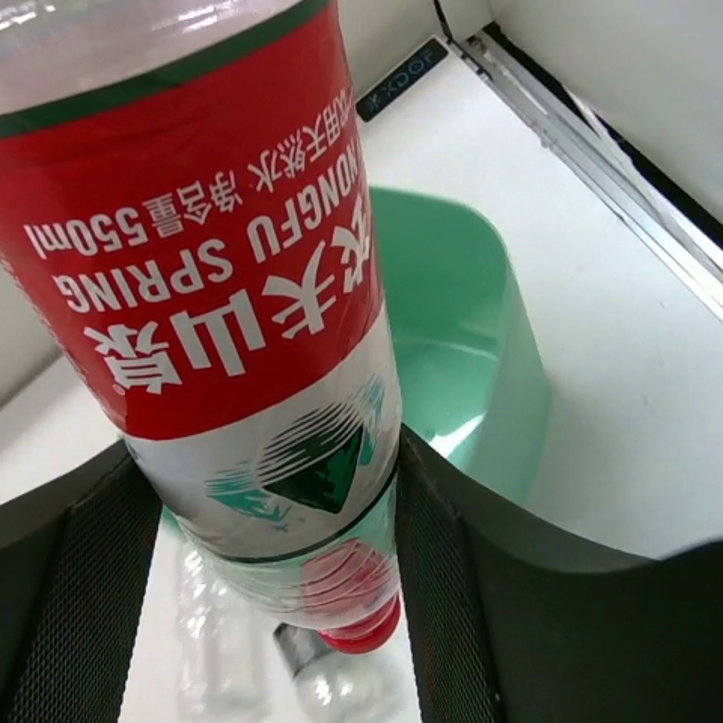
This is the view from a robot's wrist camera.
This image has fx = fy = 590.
The bottle at <149, 157> is at a depth of 6.9 cm.
Laterally, the bottle at <149, 157> lies away from the gripper tips by 1.2 cm to the left.
